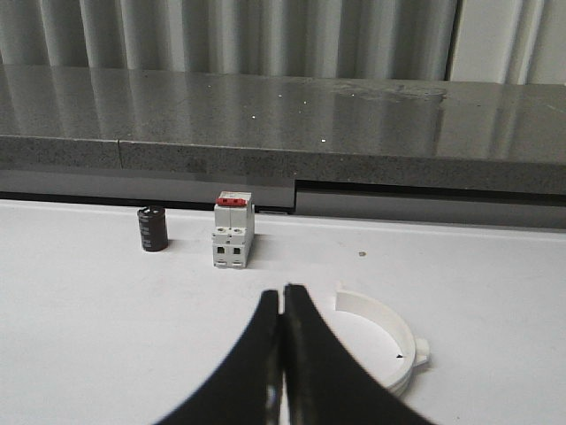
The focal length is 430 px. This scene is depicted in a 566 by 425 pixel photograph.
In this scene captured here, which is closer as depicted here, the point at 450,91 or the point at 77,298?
the point at 77,298

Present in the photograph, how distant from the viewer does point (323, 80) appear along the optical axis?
1.06 meters

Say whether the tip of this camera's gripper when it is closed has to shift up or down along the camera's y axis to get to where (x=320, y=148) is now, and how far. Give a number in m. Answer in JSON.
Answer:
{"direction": "up", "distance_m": 0.102}

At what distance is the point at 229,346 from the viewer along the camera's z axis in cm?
37.3

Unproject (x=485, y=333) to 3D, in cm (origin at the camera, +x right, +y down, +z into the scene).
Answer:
(18.4, 11.7, 39.4)

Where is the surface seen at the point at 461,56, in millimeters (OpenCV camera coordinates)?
(436, -351, 1057)

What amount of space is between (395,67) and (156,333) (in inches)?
35.79

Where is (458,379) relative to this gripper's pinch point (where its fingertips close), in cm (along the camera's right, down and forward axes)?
(13.7, 10.7, 22.9)

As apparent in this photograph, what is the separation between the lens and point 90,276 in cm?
46.1

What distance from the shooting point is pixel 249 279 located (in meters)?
0.46

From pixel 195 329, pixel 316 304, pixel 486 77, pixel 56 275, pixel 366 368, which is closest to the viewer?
pixel 366 368

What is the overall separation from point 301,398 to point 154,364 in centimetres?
31.6

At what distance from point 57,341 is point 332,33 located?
0.91 m

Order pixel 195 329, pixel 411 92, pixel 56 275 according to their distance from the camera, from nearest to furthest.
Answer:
pixel 195 329, pixel 56 275, pixel 411 92

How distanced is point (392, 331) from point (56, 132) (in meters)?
0.49

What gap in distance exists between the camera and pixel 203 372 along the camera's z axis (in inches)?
13.64

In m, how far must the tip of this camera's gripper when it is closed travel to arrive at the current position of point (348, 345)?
0.28

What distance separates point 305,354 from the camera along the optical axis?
81 millimetres

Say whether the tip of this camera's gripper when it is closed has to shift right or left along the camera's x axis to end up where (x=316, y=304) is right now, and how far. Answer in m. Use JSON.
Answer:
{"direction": "right", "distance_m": 0.032}

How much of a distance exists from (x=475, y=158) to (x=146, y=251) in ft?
1.34

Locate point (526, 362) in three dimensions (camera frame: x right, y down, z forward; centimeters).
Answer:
(20.3, 13.2, 36.2)

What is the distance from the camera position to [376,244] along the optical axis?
1.741ft

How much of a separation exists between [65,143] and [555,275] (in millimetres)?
604

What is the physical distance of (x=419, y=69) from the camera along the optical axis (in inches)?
43.22

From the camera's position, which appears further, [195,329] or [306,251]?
[306,251]

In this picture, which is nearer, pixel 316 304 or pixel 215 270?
pixel 316 304

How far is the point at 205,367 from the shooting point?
35.1cm
